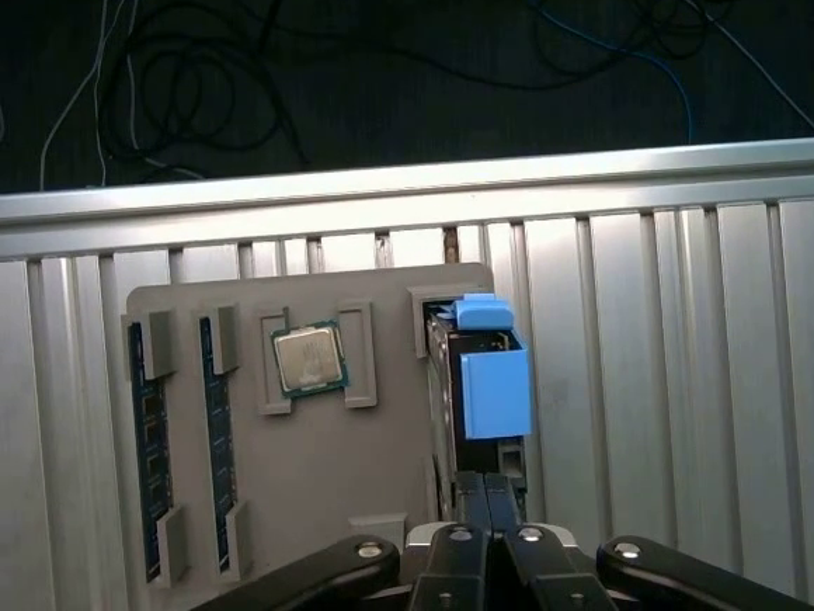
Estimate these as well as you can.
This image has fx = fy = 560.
6 centimetres of clearance, enough for the small square silver processor chip? Answer: Yes
Estimate the camera's range to the grey parts tray. [cm] A rough figure will do. Say it as you would aloud. Answer: Thirty-two centimetres
